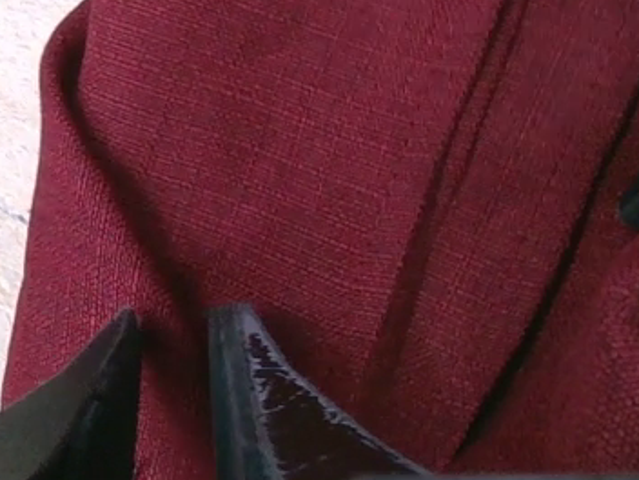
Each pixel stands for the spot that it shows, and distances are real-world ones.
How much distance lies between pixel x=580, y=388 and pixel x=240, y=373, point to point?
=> ~5.0 centimetres
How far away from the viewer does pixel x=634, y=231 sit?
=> ~14.1 centimetres
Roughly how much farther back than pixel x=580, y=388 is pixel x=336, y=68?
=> ~2.8 centimetres
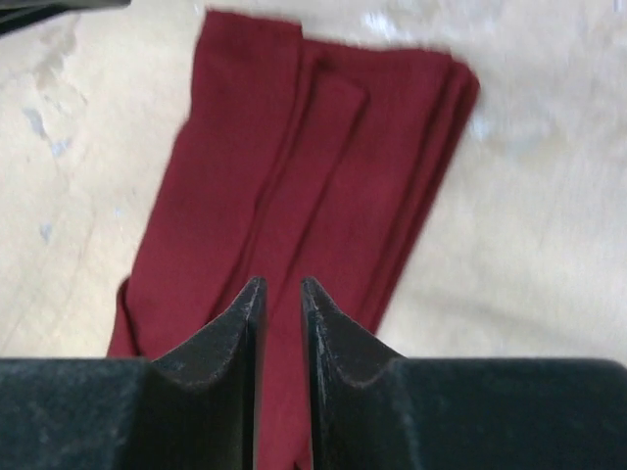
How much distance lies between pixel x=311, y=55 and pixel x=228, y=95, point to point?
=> ~5.2 centimetres
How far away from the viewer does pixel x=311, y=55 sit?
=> ~22.4 centimetres
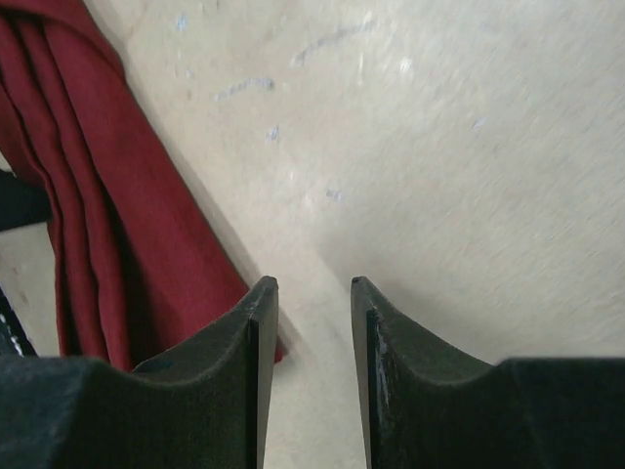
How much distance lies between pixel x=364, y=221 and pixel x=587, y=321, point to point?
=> ~8.1 centimetres
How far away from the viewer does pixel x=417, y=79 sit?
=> ~14.8 centimetres
